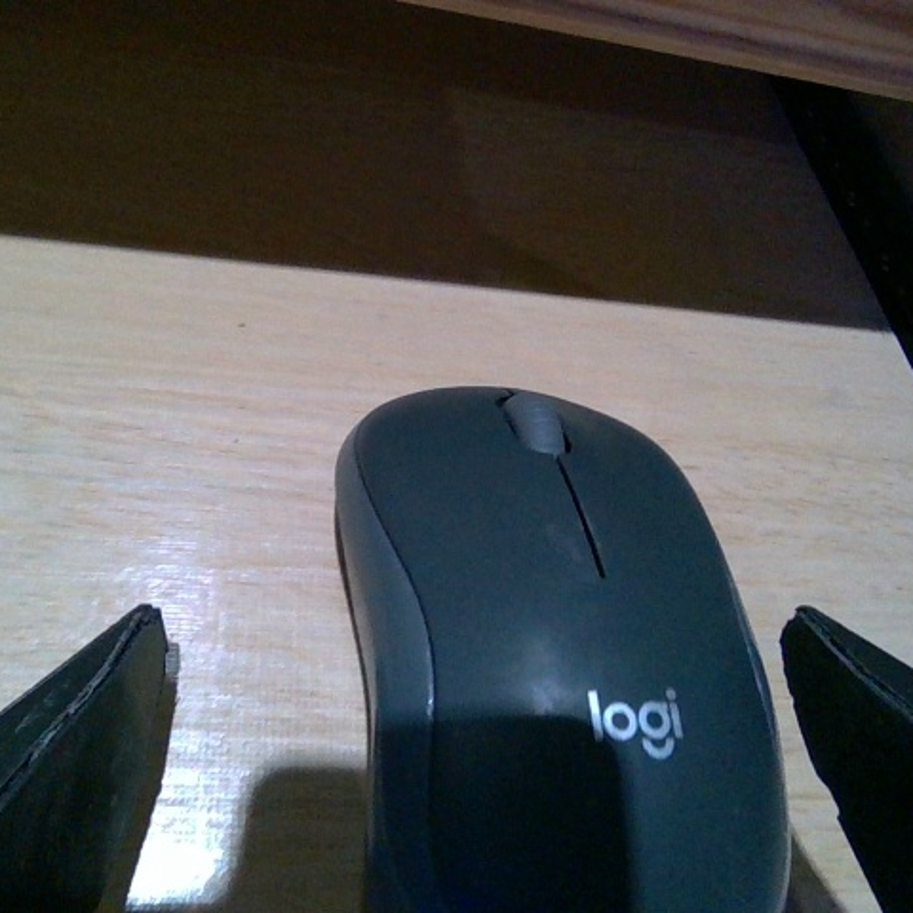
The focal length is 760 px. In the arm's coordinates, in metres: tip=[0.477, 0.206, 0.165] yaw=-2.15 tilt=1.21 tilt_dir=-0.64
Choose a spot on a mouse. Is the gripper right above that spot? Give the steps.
Mouse: at (558, 666)
Spot straight below the gripper: (465, 635)
Error right in the image ≈ 0.008 m
Error up in the image ≈ -0.009 m
Image right, in the arm's axes = (cos(yaw), sin(yaw)) = (cos(-2.15), sin(-2.15)) = (-0.547, -0.837)
Image up, in the arm's axes = (-sin(yaw), cos(yaw)) = (0.837, -0.547)
Move = error right · image right + error up · image up = 0.008 · (-0.547, -0.837) + (-0.009) · (0.837, -0.547) = (-0.012, -0.002) m
Goal = tip + move = (0.477, 0.206) + (-0.012, -0.002) = (0.465, 0.204) m
Length of the move = √((-0.012)² + (-0.002)²) = 0.012 m
Lined up (within 0.02 m)? 0.012 < 0.02, so yes
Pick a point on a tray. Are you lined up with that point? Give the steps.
Tray: at (27, 381)
Spot straight below the gripper: (465, 635)
Error right in the image ≈ -0.075 m
Error up in the image ≈ 0.050 m
Image right, in the arm's axes = (cos(yaw), sin(yaw)) = (cos(-2.15), sin(-2.15)) = (-0.547, -0.837)
Image up, in the arm's axes = (-sin(yaw), cos(yaw)) = (0.837, -0.547)
Move = error right · image right + error up · image up = -0.075 · (-0.547, -0.837) + 0.050 · (0.837, -0.547) = (0.083, 0.035) m
Goal = tip + move = (0.477, 0.206) + (0.083, 0.035) = (0.560, 0.241) m
Length of the move = √(0.083² + 0.035²) = 0.090 m
Lined up (within 0.02 m)? 0.090 ≥ 0.02, so no
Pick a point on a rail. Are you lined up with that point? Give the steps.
Rail: at (910, 307)
Spot straight below the gripper: (465, 635)
Error right in the image ≈ 0.123 m
Error up in the image ≈ 0.108 m
Image right, in the arm's axes = (cos(yaw), sin(yaw)) = (cos(-2.15), sin(-2.15)) = (-0.547, -0.837)
Image up, in the arm's axes = (-sin(yaw), cos(yaw)) = (0.837, -0.547)
Move = error right · image right + error up · image up = 0.123 · (-0.547, -0.837) + 0.108 · (0.837, -0.547) = (0.023, -0.162) m
Goal = tip + move = (0.477, 0.206) + (0.023, -0.162) = (0.500, 0.044) m
Length of the move = √(0.023² + (-0.162)²) = 0.164 m
Lined up (within 0.02 m)? 0.164 ≥ 0.02, so no
